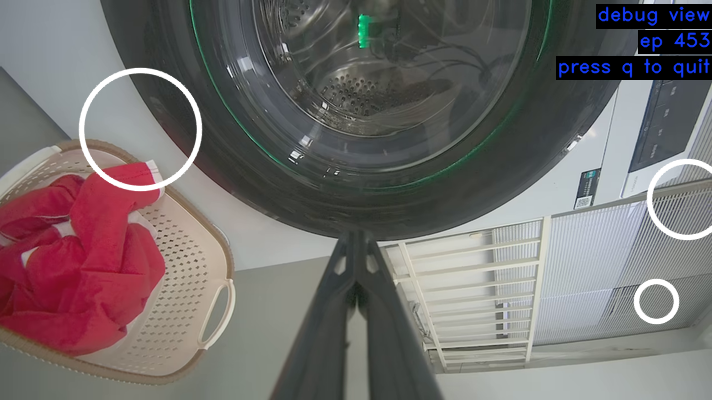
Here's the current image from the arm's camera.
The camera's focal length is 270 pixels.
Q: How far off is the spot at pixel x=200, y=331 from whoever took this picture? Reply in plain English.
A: That's 42.0 centimeters.
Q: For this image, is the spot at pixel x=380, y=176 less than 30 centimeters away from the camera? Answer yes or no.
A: no
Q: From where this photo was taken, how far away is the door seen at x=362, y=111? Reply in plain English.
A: That's 36.5 centimeters.
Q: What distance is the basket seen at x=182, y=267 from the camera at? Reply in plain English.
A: Depth: 49.2 centimeters.
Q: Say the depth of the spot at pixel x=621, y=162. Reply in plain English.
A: Estimated at 35.2 centimeters.
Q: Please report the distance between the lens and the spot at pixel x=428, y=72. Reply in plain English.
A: The spot at pixel x=428, y=72 sits about 31.7 centimeters away.
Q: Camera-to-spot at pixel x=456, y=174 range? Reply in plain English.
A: The camera is 34.6 centimeters from the spot at pixel x=456, y=174.
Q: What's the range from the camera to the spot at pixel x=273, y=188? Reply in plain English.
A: Maybe 36.7 centimeters.
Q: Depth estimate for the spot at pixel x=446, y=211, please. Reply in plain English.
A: 37.2 centimeters, roughly.
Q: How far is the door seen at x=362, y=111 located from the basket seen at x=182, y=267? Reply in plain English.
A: 42.5 centimeters
